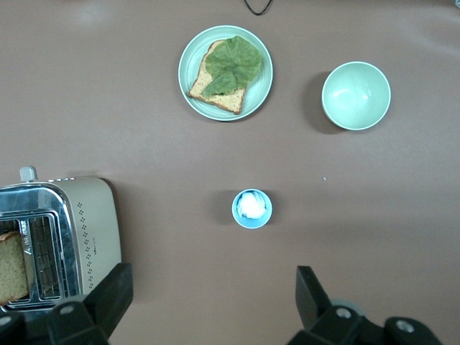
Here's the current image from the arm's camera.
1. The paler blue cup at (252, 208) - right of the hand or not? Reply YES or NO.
YES.
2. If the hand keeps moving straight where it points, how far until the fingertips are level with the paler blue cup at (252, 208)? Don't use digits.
Four hundred thirty-four millimetres.
